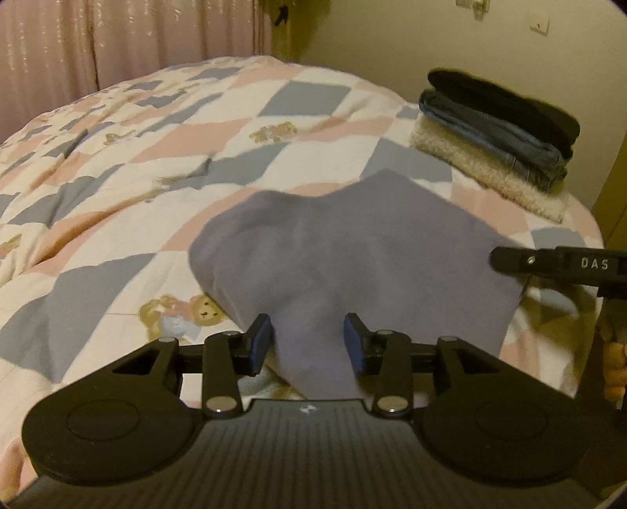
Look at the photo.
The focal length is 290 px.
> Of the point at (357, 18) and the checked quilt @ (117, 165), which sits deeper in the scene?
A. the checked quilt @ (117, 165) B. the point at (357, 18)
B
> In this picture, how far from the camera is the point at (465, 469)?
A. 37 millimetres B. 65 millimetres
A
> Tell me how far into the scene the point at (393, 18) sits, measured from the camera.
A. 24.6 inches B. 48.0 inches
B
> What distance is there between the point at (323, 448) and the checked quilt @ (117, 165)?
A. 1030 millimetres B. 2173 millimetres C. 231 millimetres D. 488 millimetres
D
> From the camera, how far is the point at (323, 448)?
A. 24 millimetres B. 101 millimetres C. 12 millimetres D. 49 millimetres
D
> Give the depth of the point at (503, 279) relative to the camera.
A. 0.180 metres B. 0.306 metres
A
